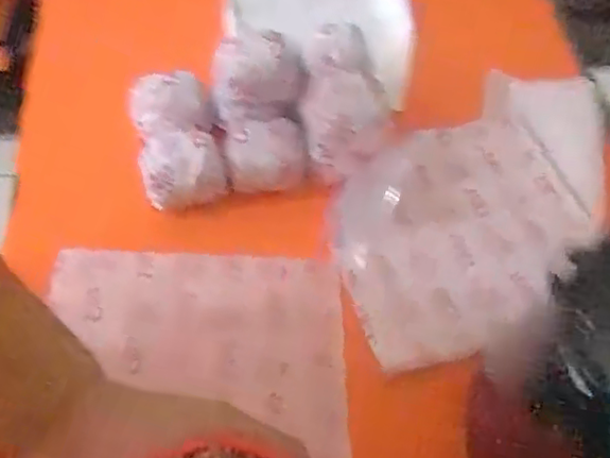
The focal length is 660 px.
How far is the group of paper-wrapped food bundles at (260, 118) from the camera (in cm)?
69.8
